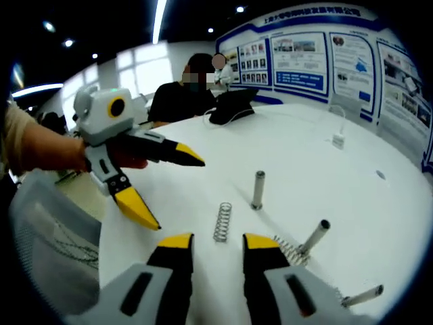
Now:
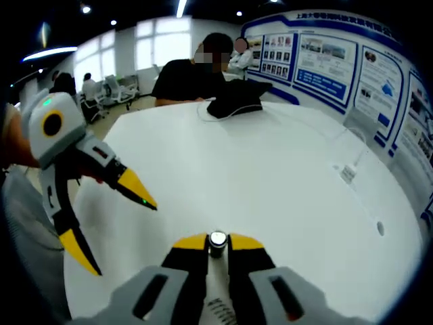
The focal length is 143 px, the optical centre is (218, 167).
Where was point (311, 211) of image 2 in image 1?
[316, 169]
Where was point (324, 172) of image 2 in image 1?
[317, 145]
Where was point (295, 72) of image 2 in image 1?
[273, 76]
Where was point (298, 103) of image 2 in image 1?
[283, 103]
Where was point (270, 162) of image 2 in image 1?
[274, 145]
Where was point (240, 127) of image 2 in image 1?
[241, 128]
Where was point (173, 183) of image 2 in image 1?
[204, 171]
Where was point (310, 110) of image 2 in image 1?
[294, 105]
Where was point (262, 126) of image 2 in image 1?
[259, 124]
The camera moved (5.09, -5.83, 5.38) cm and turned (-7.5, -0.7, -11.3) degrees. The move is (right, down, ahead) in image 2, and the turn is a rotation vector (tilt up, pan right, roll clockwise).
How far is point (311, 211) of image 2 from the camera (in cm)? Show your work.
Match in image 1: (316, 169)
Lens distortion: too large to triangulate
Estimated depth ≈ 18.6 cm
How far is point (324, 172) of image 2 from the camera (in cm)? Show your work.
Match in image 1: (317, 145)
Lens distortion: too large to triangulate
Estimated depth ≈ 25.9 cm
